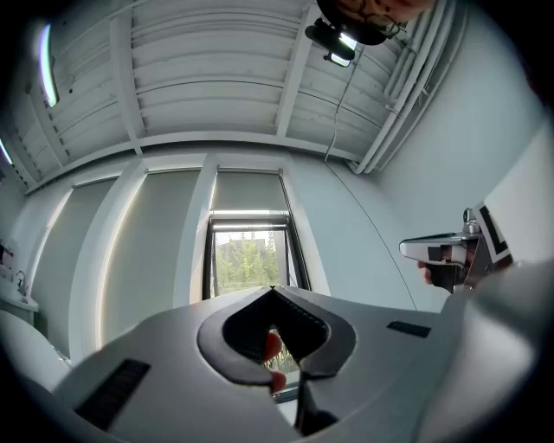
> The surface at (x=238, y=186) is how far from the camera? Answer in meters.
Roughly 1.28 metres.
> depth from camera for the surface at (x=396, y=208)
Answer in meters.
Roughly 1.40 metres.
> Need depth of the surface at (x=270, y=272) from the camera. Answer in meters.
Roughly 1.15 metres.
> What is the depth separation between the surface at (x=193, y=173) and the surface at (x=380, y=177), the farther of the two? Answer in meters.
Roughly 0.42 metres.
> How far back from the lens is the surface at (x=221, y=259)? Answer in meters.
Roughly 1.08 metres.
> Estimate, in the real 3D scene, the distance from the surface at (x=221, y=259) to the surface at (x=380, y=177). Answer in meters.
Roughly 2.41 metres.
